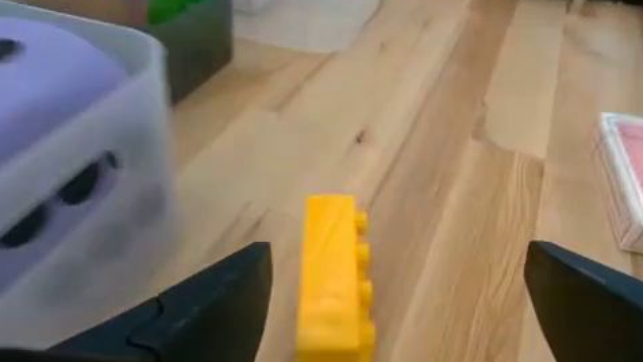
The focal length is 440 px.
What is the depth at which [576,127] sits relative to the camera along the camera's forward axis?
0.26m

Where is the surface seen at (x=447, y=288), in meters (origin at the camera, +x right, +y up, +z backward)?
(0.053, -0.045, -0.177)

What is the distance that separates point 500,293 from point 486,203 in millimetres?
53

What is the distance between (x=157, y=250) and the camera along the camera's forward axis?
0.19m

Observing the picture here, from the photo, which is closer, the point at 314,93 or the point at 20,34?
the point at 20,34

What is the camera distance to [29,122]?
12.7 centimetres

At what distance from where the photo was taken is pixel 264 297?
10.1cm

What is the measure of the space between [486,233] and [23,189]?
0.570 ft

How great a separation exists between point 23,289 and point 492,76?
289 millimetres

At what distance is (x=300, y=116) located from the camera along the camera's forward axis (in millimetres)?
266

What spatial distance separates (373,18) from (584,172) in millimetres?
220

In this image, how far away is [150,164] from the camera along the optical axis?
16.5 cm

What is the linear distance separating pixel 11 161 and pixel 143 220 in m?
0.06

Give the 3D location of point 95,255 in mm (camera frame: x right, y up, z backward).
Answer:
(-75, -25, -153)

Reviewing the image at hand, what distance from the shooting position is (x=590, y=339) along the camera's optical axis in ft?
0.25

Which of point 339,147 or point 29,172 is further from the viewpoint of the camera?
point 339,147

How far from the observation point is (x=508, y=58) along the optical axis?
32.3 cm

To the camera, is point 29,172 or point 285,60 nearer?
point 29,172

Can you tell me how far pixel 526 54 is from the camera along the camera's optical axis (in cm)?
32.9

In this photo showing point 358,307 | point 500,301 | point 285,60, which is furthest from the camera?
point 285,60

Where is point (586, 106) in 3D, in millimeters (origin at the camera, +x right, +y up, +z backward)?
(178, 51, -277)

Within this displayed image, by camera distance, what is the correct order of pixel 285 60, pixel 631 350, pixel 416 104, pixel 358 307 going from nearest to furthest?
pixel 631 350, pixel 358 307, pixel 416 104, pixel 285 60
